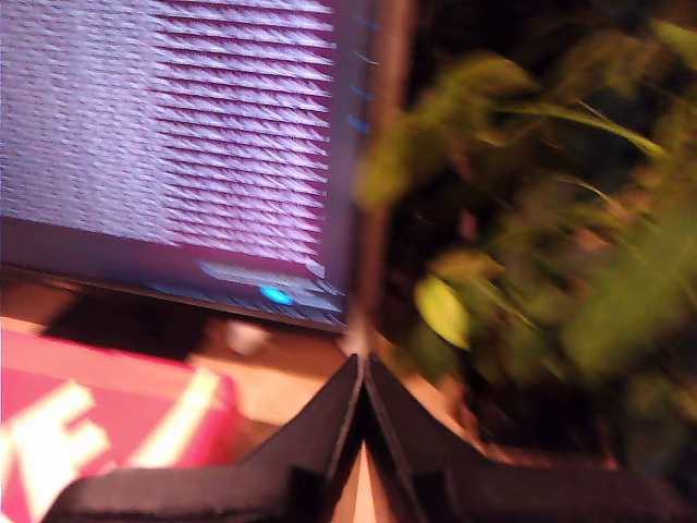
Depth to the shoebox seen at x=98, y=420, please. Answer in cm.

around 35.4 cm

Less than 100 cm from the camera: is that where the surface at x=535, y=404 is? (Y/N)

Y

Tell me the distance from the viewpoint to the surface at x=312, y=22. Answer in cm.

around 31.9 cm

how far between the surface at x=115, y=394 and the shoebox seen at x=98, y=420
Answer in cm.

around 2.4 cm

quick q: the surface at x=146, y=87 under 50 cm from the cam? (Y/N)

Y

Judging by depth only, is the surface at x=309, y=119 nearer to the viewer than the surface at x=276, y=386? (Y/N)

Y

